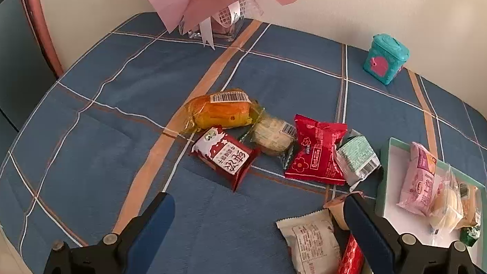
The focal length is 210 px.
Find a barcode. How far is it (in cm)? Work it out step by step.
Pixel: (223, 97)
Edge pixels: (210, 97), (247, 96)
Size in the image = sqrt((247 - 210)**2 + (97 - 96)**2) = 37 px
Real size ~ 4.9 cm
Depth = focal length * real size / size in the image = 210 * 4.9 / 37 = 27.8 cm
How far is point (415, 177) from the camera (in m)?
0.227
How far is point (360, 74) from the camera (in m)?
0.395
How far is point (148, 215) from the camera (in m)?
0.081
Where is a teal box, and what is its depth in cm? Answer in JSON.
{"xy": [387, 57], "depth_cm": 34.8}
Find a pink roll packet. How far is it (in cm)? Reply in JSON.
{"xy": [417, 190], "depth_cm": 21.7}
